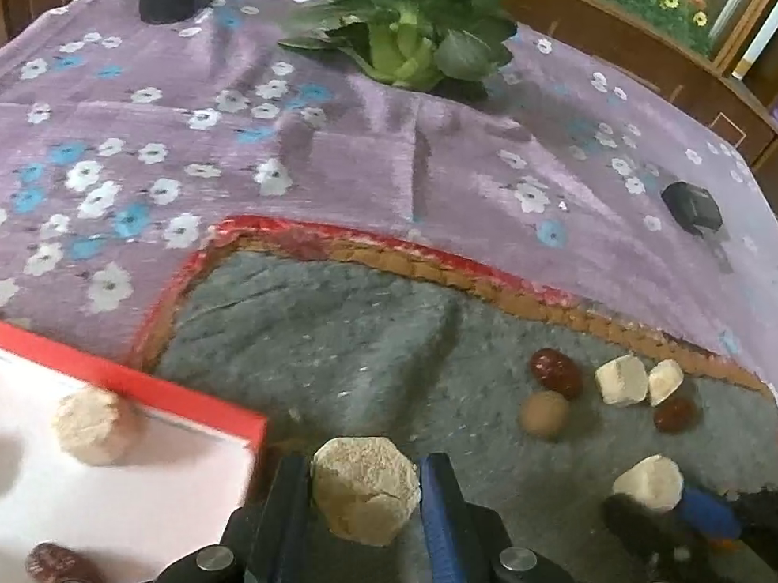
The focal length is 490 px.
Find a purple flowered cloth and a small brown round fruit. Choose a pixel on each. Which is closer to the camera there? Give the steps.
Purple flowered cloth: at (50, 192), depth: about 22.4 cm
Small brown round fruit: at (541, 416), depth: about 19.3 cm
Compare the depths: 19.3 < 22.4
Closer to the camera: small brown round fruit
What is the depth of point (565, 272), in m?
0.26
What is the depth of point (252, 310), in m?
0.20
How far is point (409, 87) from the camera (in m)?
0.32
